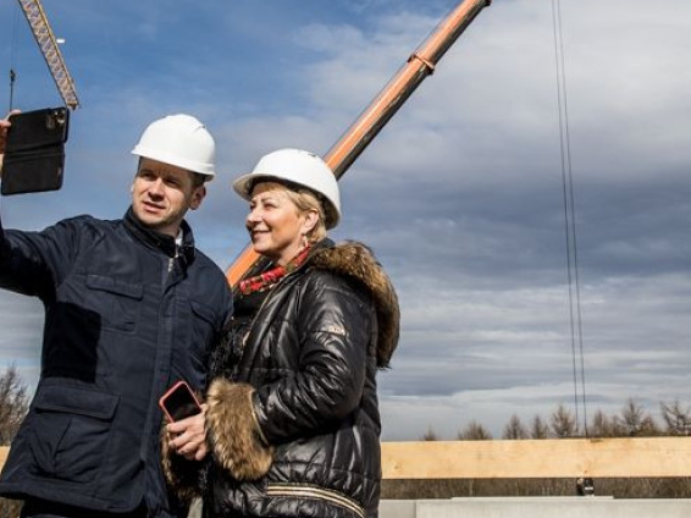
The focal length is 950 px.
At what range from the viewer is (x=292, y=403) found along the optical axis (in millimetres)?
2232

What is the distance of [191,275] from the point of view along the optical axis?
2761 millimetres

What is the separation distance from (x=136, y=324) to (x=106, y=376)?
6.4 inches

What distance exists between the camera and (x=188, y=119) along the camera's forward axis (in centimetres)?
277

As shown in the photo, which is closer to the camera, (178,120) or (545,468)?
(178,120)

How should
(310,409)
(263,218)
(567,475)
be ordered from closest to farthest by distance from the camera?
(310,409)
(263,218)
(567,475)

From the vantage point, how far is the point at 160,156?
2.69 metres

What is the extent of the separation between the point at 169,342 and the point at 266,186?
19.8 inches

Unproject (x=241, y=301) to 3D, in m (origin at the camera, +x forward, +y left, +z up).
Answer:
(2.80, 0.30, -0.12)

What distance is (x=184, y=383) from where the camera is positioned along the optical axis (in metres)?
2.43

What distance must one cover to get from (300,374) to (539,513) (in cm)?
1201

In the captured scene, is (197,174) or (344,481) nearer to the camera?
(344,481)

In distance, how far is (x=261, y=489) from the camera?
88.9 inches

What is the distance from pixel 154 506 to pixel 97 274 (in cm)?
63

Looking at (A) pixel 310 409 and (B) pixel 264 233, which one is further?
(B) pixel 264 233

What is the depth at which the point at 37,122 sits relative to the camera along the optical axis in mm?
2330

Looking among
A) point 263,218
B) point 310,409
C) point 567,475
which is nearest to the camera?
point 310,409

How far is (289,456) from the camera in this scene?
2.28 m

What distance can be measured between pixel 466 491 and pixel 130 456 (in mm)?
39629

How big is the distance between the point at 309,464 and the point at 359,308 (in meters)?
0.39

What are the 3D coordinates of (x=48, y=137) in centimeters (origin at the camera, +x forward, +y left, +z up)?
(232, 72, 30)

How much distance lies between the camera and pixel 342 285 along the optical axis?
7.76ft

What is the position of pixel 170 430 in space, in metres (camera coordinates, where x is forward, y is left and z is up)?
(2.43, 0.44, -0.43)
